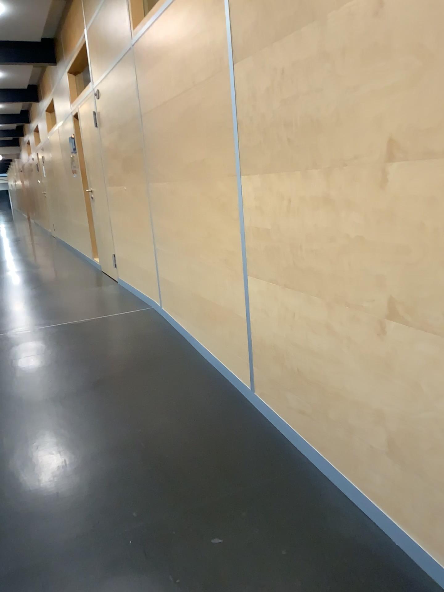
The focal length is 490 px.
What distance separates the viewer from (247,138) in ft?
7.53

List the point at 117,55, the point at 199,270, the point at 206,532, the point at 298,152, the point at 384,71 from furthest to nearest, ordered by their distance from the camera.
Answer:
1. the point at 117,55
2. the point at 199,270
3. the point at 298,152
4. the point at 206,532
5. the point at 384,71

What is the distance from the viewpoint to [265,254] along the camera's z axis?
91.3 inches

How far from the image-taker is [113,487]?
206cm

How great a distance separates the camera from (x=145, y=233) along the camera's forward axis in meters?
4.23

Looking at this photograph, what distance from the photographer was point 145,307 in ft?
14.7

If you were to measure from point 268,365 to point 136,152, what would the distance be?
2415mm

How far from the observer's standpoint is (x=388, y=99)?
145 centimetres

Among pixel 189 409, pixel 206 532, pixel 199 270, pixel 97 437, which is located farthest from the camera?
pixel 199 270

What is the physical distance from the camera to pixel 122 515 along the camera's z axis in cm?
190

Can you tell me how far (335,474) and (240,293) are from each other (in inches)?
40.4

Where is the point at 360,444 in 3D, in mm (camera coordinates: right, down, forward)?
(527, 583, 1853)

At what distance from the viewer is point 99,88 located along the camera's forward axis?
489cm

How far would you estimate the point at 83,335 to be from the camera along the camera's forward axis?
3785 millimetres

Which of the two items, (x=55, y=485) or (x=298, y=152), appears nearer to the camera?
(x=298, y=152)

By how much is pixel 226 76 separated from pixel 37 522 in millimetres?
2136

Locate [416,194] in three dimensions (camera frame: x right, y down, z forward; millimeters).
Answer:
(560, -273, 1408)

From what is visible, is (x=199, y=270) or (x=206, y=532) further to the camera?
(x=199, y=270)

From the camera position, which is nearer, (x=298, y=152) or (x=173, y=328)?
(x=298, y=152)

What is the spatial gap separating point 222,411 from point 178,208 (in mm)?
1444

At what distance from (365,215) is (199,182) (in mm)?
1496

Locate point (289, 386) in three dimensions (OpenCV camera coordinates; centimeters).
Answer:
(32, 45, 231)

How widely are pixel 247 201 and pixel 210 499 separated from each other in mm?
1359
